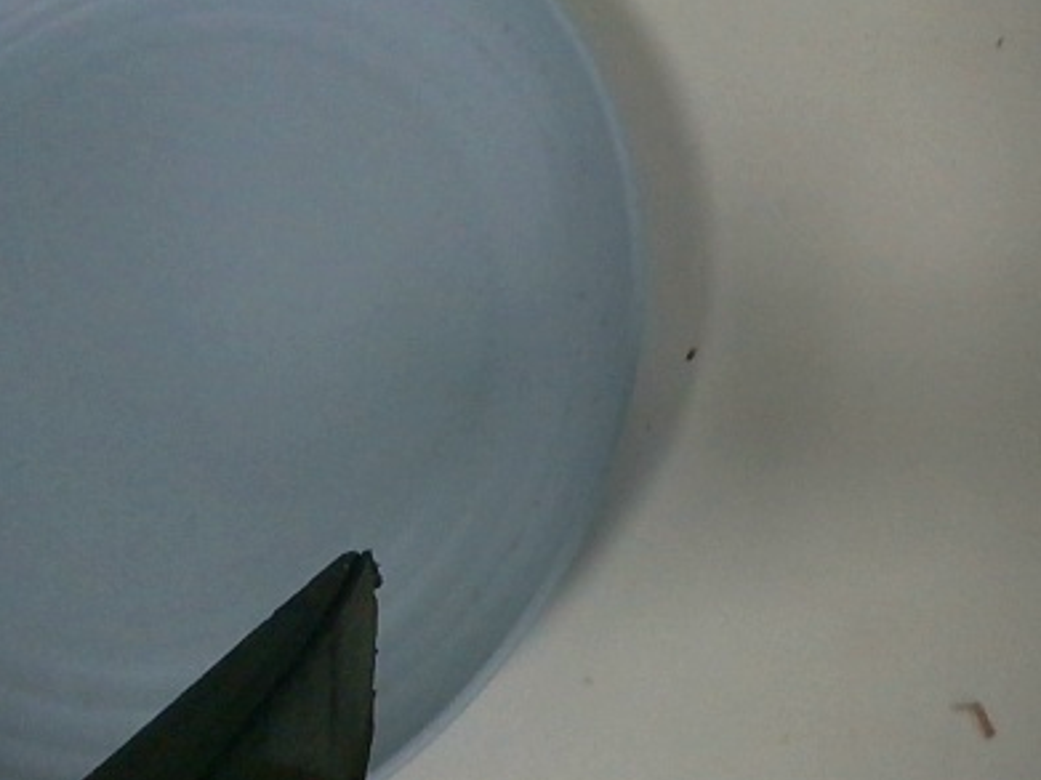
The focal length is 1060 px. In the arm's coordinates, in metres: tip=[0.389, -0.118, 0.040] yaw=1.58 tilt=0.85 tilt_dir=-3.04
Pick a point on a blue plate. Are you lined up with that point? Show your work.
Blue plate: pixel (232, 216)
Where the gripper would land, going straight down: (772, 618)
Error right in the image ≈ -0.123 m
Error up in the image ≈ 0.088 m
Image right, in the arm's axes = (cos(yaw), sin(yaw)) = (cos(1.58), sin(1.58)) = (-0.009, 1.000)
Image up, in the arm's axes = (-sin(yaw), cos(yaw)) = (-1.000, -0.009)
Move = error right × image right + error up × image up = -0.123 × (-0.009, 1.000) + 0.088 × (-1.000, -0.009) = (-0.087, -0.124) m
New position = tip + move = (0.389, -0.118) + (-0.087, -0.124) = (0.302, -0.242) m
Distance to move = √((-0.087)² + (-0.124)²) = 0.151 m
Lined up (within 0.02 m)? 0.151 ≥ 0.02, so no
